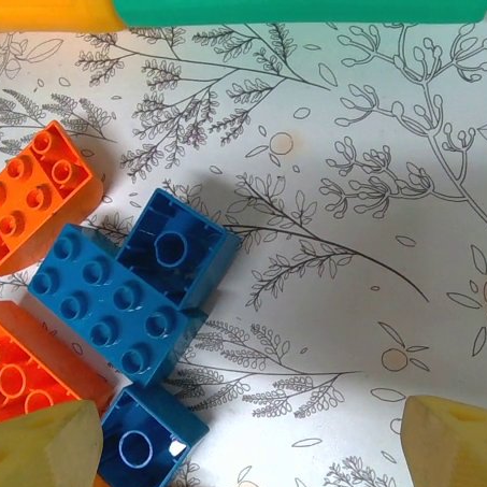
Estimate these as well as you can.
Question: If this image were projected onto a see-through screen, is the orange brick at (45,190) on the right or left for viewers behind the screen? Answer in JSON.
Answer: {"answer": "right"}

Question: If a robot misplaced the orange brick at (45,190) onto the blue brick at (176,249)'s location, which direction in the image fixes it, right or left? Answer in JSON.
Answer: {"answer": "left"}

